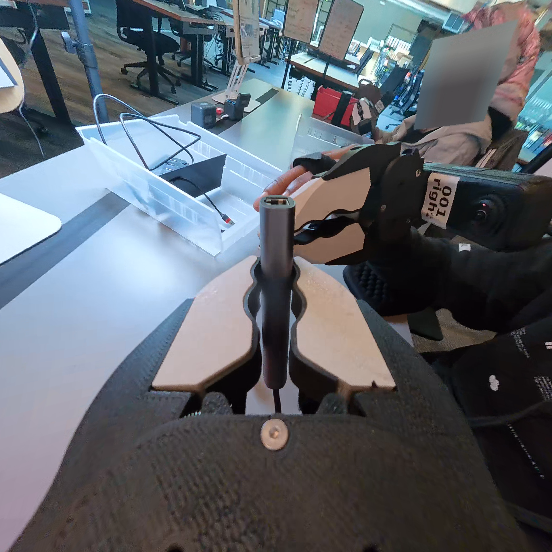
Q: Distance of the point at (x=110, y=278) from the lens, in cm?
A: 33.0 cm.
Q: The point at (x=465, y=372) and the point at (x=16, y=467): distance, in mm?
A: 516 mm.
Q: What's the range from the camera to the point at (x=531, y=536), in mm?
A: 222 mm.
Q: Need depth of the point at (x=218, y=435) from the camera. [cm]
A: 4.9 cm.
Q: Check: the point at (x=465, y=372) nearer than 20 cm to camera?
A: No.
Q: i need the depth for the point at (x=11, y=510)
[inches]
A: 7.1 in.
